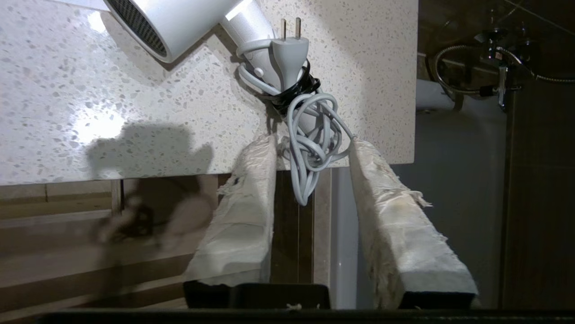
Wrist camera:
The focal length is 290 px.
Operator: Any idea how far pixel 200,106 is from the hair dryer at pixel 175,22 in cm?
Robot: My estimate is 8.0 cm.
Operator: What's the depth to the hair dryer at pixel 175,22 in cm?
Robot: Somewhere near 19.6 cm.
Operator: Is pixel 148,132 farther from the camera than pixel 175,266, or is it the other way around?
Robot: Pixel 175,266 sits farther back.
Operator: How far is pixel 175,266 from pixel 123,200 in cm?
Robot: I'd say 21.6 cm.
